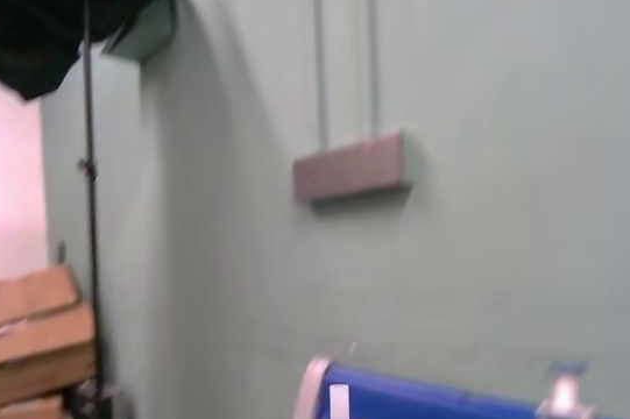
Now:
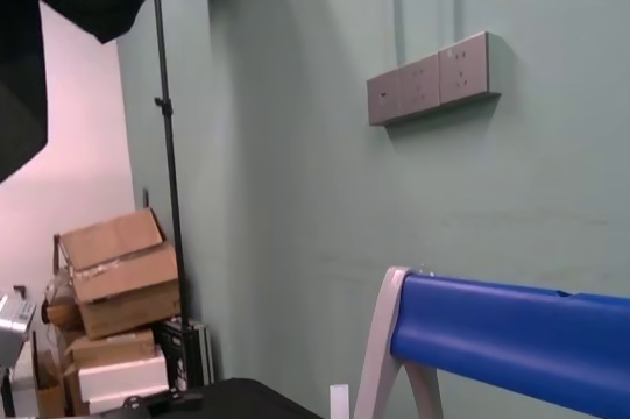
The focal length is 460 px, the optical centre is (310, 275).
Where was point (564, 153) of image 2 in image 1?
[468, 240]
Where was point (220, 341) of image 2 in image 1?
[138, 408]
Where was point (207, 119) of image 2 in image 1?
[134, 179]
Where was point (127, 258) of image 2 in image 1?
[36, 319]
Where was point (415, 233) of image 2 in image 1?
[337, 305]
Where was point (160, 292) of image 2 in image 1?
[72, 355]
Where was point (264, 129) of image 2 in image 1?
[192, 195]
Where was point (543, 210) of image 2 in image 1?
[452, 290]
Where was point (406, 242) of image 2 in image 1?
[329, 314]
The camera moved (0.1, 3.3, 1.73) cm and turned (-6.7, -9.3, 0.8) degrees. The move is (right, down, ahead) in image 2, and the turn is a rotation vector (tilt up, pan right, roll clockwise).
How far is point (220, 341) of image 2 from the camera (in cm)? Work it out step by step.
Same point in image 1: (138, 408)
Lens distortion: small
With the camera's turn undone = (138, 408) rotated by (6.7, 9.3, -0.8) degrees = (224, 348)
Disparity in y = 348 - 341 = 7 px, too small to triangulate
Estimated depth ≈ 177.2 cm
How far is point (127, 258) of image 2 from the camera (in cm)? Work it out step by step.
Same point in image 1: (36, 319)
Lens distortion: small
With the camera's turn undone = (36, 319) rotated by (6.7, 9.3, -0.8) degrees = (130, 267)
Disparity in y = 267 - 258 = 9 px, too small to triangulate
Estimated depth ≈ 178.9 cm
